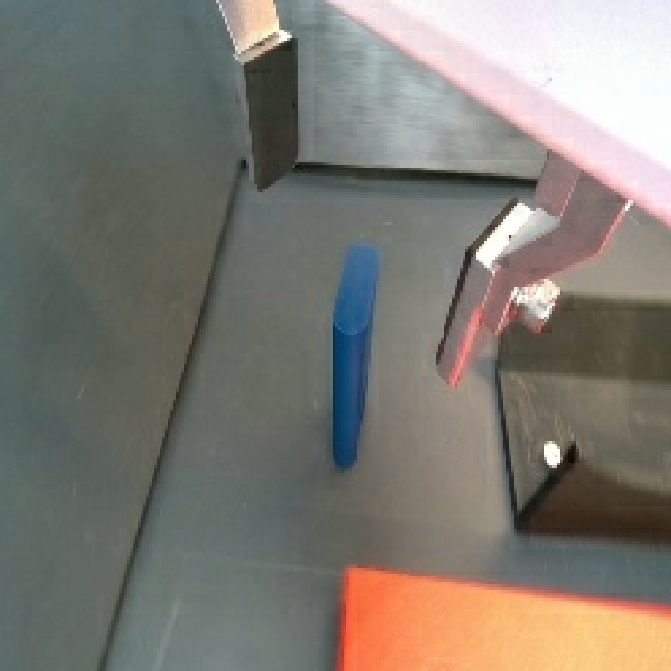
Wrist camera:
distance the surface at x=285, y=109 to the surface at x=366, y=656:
16.2 cm.
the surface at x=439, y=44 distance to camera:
7.6 cm.
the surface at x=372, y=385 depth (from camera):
27.9 cm.
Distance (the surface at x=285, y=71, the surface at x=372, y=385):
16.5 cm.
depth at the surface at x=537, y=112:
6.9 cm.
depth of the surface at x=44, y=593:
18.9 cm.
